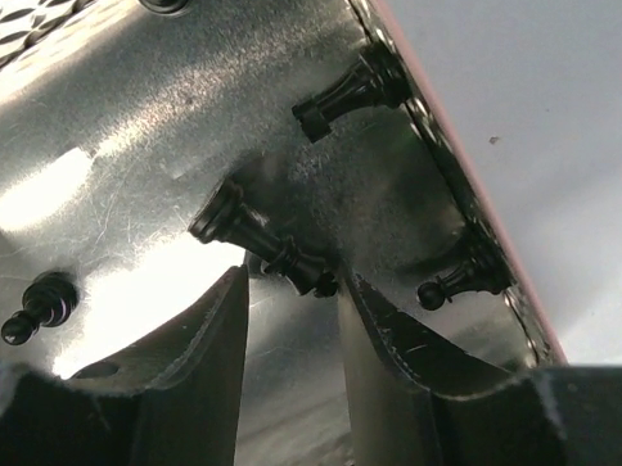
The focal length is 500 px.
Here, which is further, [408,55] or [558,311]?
[558,311]

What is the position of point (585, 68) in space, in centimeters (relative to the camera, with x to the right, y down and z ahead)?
(7.5, -4.5, 13.7)

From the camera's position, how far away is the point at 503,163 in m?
0.147

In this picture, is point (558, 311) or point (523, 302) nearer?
point (523, 302)

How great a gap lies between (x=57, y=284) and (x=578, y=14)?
6.77 inches

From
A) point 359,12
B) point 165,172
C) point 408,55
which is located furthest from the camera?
point 165,172

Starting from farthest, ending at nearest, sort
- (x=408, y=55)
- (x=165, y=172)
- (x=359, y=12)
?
(x=165, y=172)
(x=359, y=12)
(x=408, y=55)

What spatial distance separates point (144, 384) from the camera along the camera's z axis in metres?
0.064

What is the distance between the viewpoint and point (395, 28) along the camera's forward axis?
0.299 feet

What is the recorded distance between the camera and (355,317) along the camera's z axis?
0.104m

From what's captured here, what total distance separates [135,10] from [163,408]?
11.7 cm

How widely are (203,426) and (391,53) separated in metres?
0.091

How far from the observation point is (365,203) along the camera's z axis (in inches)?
5.92

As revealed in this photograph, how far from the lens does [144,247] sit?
15.7cm

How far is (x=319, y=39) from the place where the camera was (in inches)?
5.34

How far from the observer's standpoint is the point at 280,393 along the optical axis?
0.568ft

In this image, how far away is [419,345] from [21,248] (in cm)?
13.3

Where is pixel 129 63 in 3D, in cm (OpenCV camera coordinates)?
(-5.1, -4.8, 13.8)

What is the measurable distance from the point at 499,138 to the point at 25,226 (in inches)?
5.77

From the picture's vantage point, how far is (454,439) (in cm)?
4.9

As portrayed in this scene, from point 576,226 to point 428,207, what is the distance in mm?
45

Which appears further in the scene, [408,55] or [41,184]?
[41,184]

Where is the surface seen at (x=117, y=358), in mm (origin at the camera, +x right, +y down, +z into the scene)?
(-31, 20, 80)
